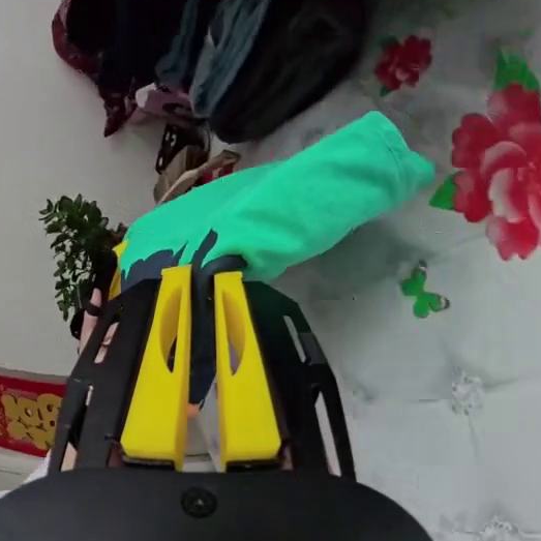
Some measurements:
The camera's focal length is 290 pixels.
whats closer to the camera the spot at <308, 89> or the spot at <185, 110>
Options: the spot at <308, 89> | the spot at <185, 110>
the spot at <308, 89>
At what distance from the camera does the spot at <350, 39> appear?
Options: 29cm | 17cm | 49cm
29cm
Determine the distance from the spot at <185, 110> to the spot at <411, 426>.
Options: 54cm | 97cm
97cm
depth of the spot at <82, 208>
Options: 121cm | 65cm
65cm
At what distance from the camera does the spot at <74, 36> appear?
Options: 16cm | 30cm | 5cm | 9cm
30cm
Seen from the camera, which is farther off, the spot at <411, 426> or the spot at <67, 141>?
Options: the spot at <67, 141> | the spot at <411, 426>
the spot at <67, 141>
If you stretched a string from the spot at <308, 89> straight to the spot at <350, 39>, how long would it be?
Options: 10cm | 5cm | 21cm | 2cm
10cm
